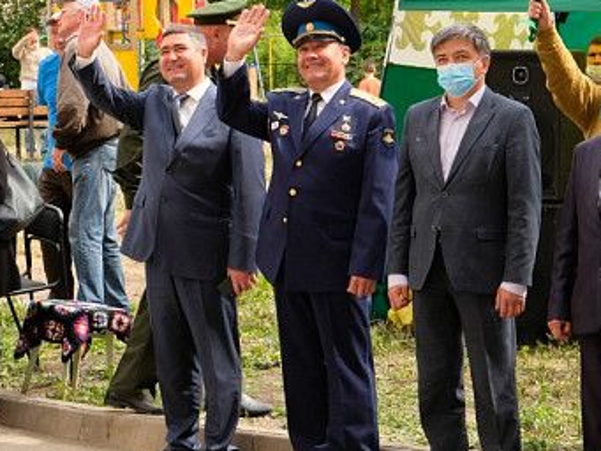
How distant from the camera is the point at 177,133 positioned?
1002 cm

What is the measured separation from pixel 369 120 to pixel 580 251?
1435 mm

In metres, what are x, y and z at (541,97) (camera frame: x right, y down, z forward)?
(1.43, -0.76, 12.85)

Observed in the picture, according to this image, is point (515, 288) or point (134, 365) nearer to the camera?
point (515, 288)

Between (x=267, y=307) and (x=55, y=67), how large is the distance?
7.43 feet

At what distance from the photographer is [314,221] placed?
9.33 metres

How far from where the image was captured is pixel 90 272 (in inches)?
508

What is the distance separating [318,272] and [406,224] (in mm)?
601

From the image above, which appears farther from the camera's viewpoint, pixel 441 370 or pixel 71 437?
pixel 71 437

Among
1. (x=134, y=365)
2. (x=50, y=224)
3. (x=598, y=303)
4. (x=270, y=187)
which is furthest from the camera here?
(x=50, y=224)

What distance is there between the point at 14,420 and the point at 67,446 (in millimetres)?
842

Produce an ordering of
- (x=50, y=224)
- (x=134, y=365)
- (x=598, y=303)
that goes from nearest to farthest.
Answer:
(x=598, y=303), (x=134, y=365), (x=50, y=224)

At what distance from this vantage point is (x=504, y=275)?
28.0 ft

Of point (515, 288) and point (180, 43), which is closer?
point (515, 288)

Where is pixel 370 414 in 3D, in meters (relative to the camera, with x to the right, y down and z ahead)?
(0.31, 0.83, 9.45)

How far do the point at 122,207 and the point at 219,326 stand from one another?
36.7 ft

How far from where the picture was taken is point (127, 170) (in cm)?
1159

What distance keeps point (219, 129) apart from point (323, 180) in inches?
31.7

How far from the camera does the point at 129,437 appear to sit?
36.5 feet

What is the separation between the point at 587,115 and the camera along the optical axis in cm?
1070

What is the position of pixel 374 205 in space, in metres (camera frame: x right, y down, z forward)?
(0.32, -0.09, 9.24)

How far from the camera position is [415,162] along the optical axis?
8.85m

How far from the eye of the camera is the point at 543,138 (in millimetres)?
12969
